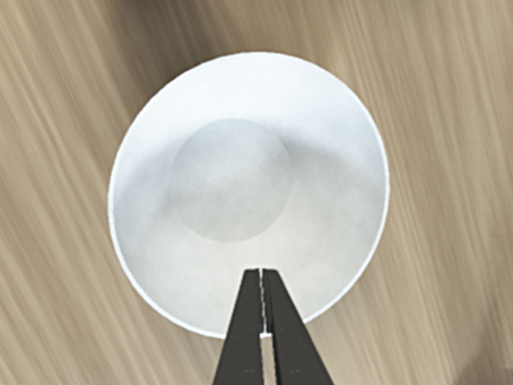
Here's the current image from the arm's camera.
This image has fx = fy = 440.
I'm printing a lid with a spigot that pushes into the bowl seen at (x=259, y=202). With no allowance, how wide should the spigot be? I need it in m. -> 0.135 meters
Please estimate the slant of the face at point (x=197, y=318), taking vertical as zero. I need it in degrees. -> 13°
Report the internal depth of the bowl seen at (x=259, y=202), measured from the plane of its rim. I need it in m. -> 0.049 meters
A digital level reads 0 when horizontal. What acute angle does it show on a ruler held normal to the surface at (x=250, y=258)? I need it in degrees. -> 44°
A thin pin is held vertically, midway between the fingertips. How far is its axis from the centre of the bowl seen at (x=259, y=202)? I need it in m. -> 0.021 meters
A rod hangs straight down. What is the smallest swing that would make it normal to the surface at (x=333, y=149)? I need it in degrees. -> 54°
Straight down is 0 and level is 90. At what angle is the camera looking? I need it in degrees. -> 22°
